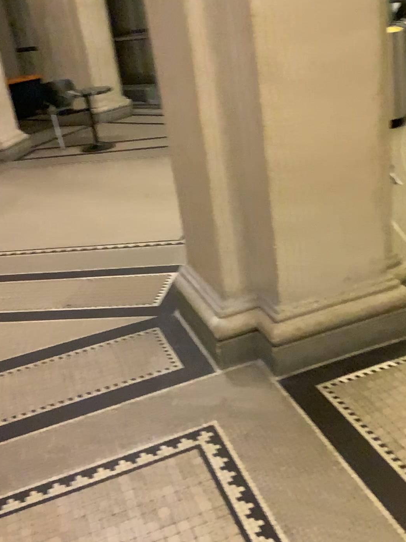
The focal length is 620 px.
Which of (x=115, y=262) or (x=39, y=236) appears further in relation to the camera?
(x=39, y=236)

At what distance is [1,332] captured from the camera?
3460mm

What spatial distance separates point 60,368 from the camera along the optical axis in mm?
3026

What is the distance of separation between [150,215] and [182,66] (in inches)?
97.4

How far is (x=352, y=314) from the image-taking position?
271 cm

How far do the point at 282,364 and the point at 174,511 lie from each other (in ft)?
2.81

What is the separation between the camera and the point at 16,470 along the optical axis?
92.7 inches

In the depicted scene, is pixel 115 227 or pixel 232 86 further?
pixel 115 227

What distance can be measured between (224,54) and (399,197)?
8.38ft

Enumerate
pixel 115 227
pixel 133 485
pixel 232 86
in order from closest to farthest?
1. pixel 133 485
2. pixel 232 86
3. pixel 115 227

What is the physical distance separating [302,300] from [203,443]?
76 cm

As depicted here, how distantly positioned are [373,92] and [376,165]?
1.00 ft

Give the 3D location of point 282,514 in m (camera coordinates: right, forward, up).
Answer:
(0.25, 1.96, -0.76)

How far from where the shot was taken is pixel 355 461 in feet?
6.98

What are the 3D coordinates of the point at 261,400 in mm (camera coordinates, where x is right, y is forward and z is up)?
(240, 2534, -525)

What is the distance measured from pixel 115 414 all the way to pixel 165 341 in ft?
1.89

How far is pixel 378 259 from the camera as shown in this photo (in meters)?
2.77

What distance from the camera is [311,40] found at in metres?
2.30

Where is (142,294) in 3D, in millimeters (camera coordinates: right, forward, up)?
(-358, 3667, -138)

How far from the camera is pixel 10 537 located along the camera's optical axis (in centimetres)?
205

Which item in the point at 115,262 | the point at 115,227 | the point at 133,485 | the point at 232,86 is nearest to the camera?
the point at 133,485

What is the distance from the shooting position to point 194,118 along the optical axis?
2.62 meters
